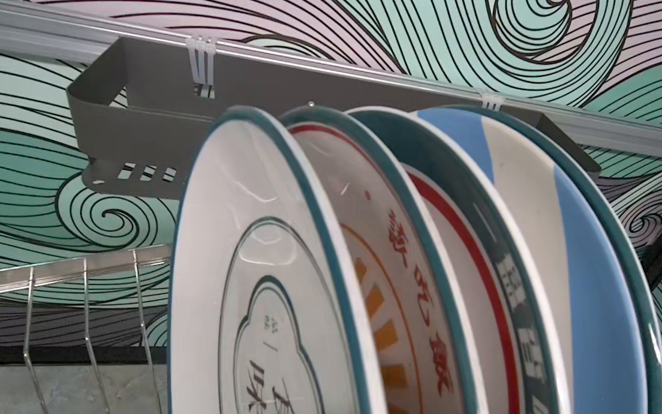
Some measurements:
Say which is nearer to the lens: the spot at pixel (366, 20) or the spot at pixel (183, 323).
a. the spot at pixel (366, 20)
b. the spot at pixel (183, 323)
Answer: b. the spot at pixel (183, 323)
Say which is nearer to the lens: the spot at pixel (446, 81) or the spot at pixel (186, 189).
a. the spot at pixel (446, 81)
b. the spot at pixel (186, 189)
Answer: b. the spot at pixel (186, 189)
Say which is nearer to the lens: the spot at pixel (445, 29) or the spot at pixel (78, 225).
a. the spot at pixel (78, 225)
b. the spot at pixel (445, 29)
Answer: b. the spot at pixel (445, 29)
What is the depth value of the spot at pixel (210, 336)?
a. 4 cm
b. 19 cm
c. 9 cm
d. 2 cm
Answer: b. 19 cm
how far away is the spot at pixel (366, 20) from the spot at pixel (446, 81)
a. 30 cm
b. 6 cm
c. 18 cm
d. 10 cm
Answer: d. 10 cm
